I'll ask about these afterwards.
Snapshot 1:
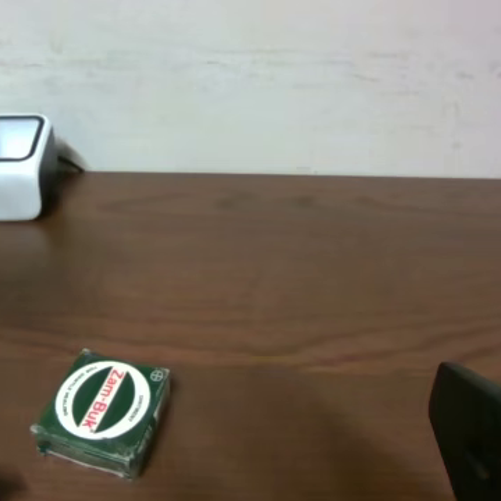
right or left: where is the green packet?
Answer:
left
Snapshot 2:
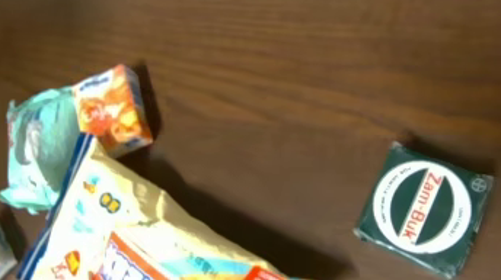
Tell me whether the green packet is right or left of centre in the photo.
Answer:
right
